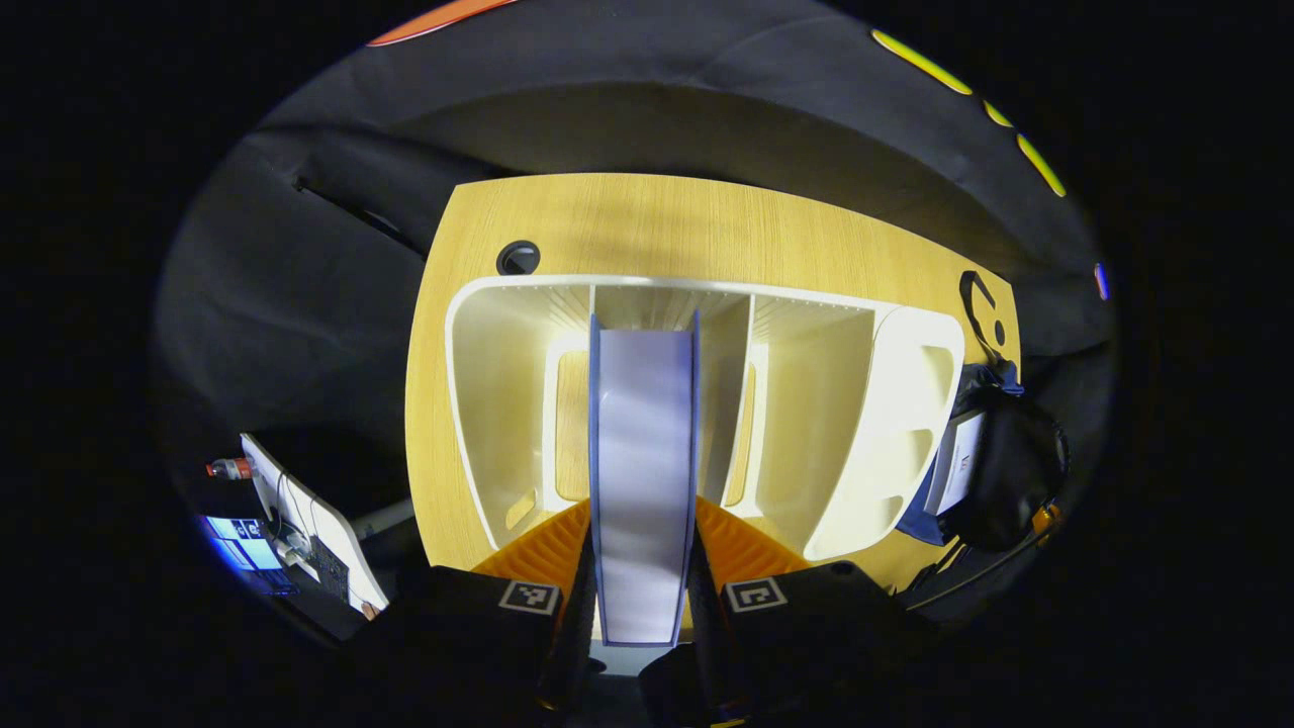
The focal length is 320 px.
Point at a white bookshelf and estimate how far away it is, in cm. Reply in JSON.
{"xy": [868, 425], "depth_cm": 17.9}
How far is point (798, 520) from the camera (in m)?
0.23
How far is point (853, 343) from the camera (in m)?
0.18
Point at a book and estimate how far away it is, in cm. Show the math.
Position in the image: (643, 456)
Edges: (590, 479), (697, 480)
Span in the image = sqrt((697 - 590)^2 + (480 - 479)^2) = 107 px
Physical span: about 4.1 cm
Distance from the camera = focal length * physical span / span in the image = 320 * 4.1 / 107 = 12.3 cm
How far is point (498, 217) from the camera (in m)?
0.38
